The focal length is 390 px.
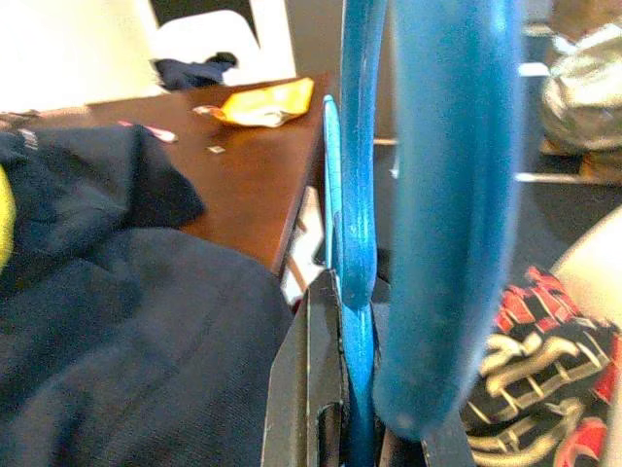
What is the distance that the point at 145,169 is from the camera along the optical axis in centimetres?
31.4

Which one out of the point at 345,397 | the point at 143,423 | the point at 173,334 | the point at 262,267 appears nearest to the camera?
the point at 345,397

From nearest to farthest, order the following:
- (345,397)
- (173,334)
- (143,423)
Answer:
(345,397) → (143,423) → (173,334)

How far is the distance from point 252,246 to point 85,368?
0.505 feet

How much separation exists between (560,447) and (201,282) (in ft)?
0.81

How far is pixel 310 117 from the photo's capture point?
538 millimetres

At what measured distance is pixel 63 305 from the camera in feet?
0.61

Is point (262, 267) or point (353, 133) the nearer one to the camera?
point (353, 133)

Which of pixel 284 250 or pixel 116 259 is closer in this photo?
pixel 116 259

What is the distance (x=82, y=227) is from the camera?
22.9cm

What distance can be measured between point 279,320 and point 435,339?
0.18 metres

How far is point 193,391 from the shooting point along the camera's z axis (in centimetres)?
16.5

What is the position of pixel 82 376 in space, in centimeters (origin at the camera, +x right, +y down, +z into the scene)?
(-9.3, 6.0, 16.1)

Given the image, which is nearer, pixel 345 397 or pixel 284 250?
pixel 345 397

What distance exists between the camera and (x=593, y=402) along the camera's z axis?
258 millimetres

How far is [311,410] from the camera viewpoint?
63 millimetres

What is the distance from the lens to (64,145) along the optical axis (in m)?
0.29

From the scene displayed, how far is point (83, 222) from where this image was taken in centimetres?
23.2

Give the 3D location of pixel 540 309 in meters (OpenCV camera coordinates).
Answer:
(0.185, 0.065, 0.315)

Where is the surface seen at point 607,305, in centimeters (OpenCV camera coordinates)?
(24.6, 6.3, 32.4)

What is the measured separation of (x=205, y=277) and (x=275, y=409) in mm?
170

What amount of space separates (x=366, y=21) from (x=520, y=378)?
0.29 metres
